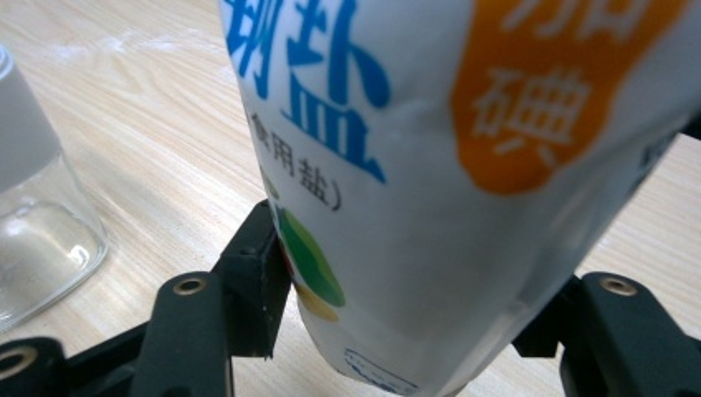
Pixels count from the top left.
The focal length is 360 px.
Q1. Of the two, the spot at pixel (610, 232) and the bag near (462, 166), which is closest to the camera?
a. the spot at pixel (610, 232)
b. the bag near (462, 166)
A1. b. the bag near (462, 166)

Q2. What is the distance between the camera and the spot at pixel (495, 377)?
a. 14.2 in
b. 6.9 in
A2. b. 6.9 in

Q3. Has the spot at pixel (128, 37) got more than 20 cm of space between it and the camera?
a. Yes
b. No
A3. a. Yes

